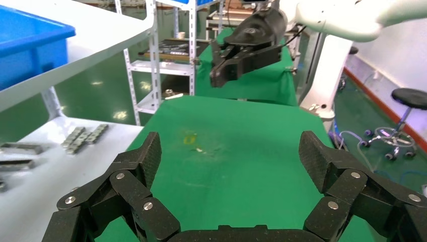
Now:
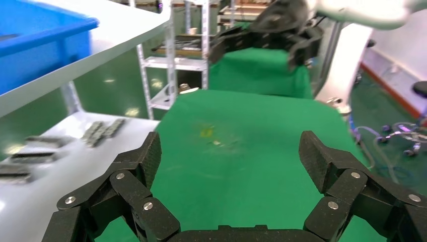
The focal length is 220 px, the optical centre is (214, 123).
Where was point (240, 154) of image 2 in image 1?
[223, 161]
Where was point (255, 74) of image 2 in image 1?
[241, 80]
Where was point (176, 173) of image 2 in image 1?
[158, 181]
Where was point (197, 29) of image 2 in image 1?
[185, 33]
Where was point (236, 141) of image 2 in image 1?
[219, 148]
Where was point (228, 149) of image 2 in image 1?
[211, 157]
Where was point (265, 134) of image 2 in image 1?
[248, 141]
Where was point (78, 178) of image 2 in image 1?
[57, 186]
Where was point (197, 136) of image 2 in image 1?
[180, 143]
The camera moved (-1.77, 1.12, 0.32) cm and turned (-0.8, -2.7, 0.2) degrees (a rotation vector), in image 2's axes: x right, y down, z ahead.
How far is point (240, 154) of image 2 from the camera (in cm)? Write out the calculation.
Same point in image 1: (223, 161)
Lens distortion: small
Without the rotation = (223, 161) rotated by (0.8, 2.7, -0.2) degrees = (234, 158)
Shift in x = 234 - 240 = -6 px, too small to triangulate
Estimated depth ≈ 56.6 cm
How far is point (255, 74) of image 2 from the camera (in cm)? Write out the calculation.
Same point in image 1: (241, 80)
Lens distortion: small
Without the rotation = (241, 80) rotated by (0.8, 2.7, -0.2) degrees = (252, 76)
Shift in x = 252 - 255 = -3 px, too small to triangulate
Estimated depth ≈ 123.5 cm
